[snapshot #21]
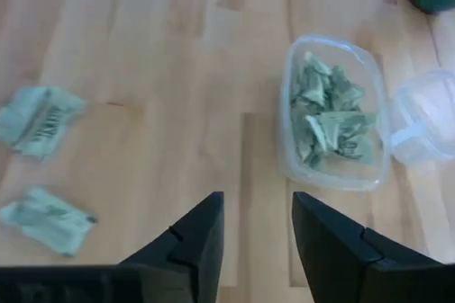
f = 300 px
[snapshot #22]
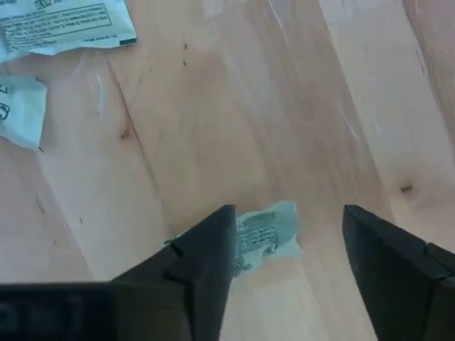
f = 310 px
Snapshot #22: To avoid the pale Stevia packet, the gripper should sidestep right.
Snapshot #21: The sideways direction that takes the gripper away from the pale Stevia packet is right.
